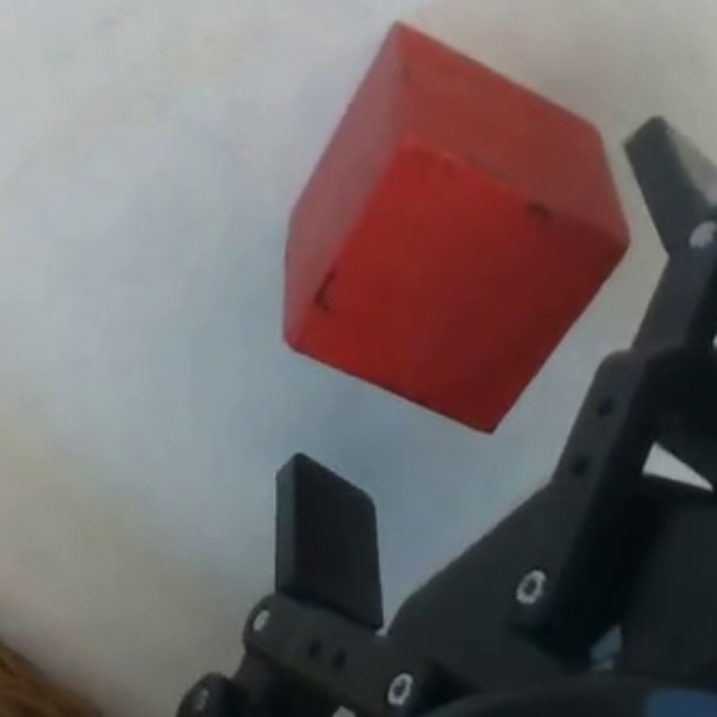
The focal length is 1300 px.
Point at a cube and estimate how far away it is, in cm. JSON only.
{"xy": [453, 227], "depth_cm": 22.6}
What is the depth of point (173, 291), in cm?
30.3
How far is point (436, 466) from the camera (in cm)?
33.6
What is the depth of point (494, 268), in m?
0.231
